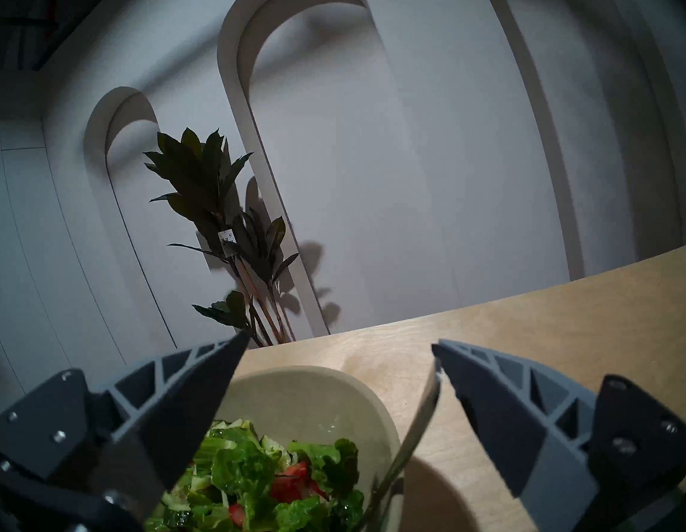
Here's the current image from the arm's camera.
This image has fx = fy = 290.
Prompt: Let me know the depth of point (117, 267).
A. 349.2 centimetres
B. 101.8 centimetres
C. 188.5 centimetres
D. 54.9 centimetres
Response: C. 188.5 centimetres

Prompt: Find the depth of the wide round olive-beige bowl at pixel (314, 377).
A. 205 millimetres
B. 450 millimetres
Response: A. 205 millimetres

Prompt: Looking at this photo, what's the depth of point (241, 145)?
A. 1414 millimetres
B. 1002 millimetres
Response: A. 1414 millimetres

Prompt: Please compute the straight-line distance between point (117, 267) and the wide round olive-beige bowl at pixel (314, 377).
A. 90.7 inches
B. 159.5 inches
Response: A. 90.7 inches

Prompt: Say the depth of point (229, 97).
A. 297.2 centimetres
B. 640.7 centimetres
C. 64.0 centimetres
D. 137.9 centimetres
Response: D. 137.9 centimetres

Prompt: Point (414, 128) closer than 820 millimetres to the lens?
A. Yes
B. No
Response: B. No

